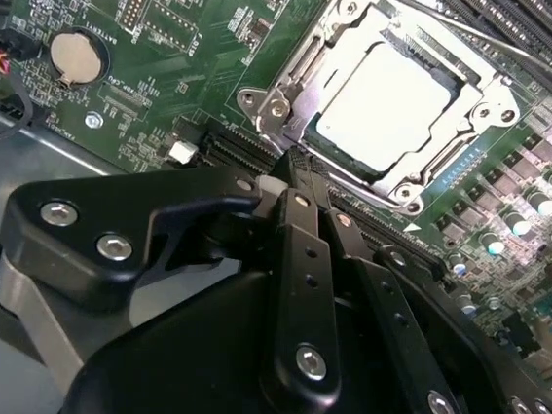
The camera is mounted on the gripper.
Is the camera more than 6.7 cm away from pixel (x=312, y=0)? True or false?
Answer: True
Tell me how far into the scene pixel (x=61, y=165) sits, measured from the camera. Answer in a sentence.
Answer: I'd say 16.6 cm.
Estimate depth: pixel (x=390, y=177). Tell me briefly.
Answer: 17.1 cm.
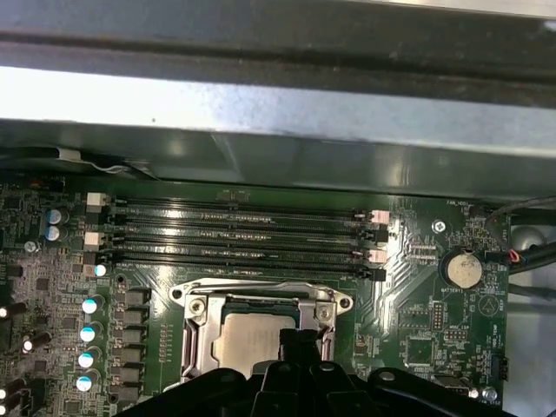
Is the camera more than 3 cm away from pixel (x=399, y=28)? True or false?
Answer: True
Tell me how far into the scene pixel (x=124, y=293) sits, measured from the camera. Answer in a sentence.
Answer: I'd say 19.0 cm.
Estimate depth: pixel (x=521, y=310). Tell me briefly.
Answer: 21.4 cm.
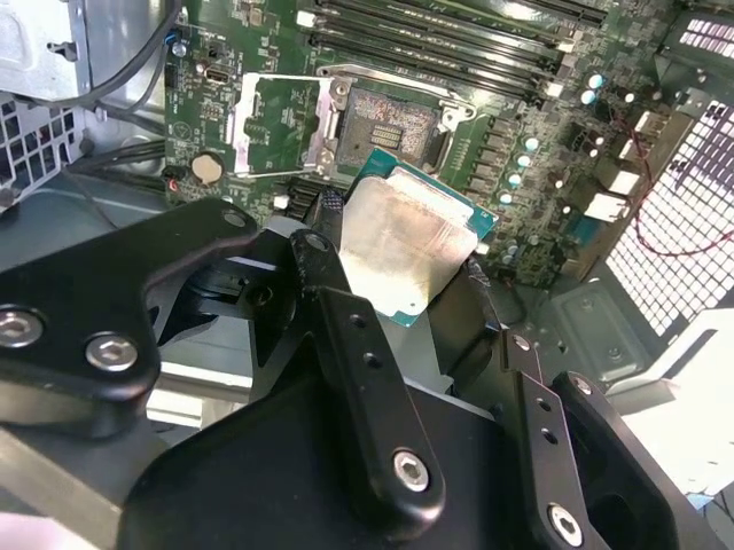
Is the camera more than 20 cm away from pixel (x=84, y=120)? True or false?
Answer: True
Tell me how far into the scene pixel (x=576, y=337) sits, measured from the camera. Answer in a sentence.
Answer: I'd say 28.3 cm.
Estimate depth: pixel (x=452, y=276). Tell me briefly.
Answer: 14.8 cm.
